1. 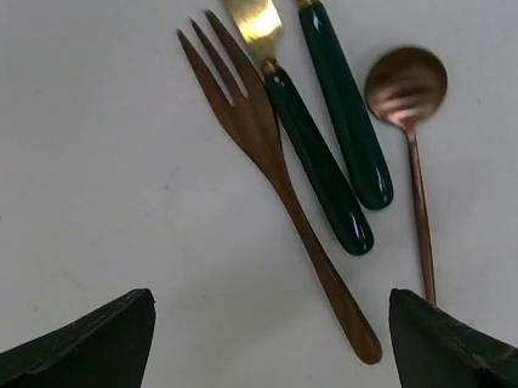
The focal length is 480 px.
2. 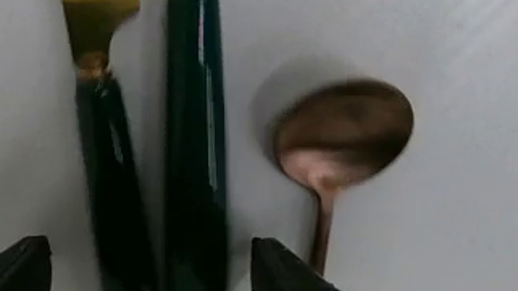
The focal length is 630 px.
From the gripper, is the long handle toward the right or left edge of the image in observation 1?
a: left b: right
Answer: b
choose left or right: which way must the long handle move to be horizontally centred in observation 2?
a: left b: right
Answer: b
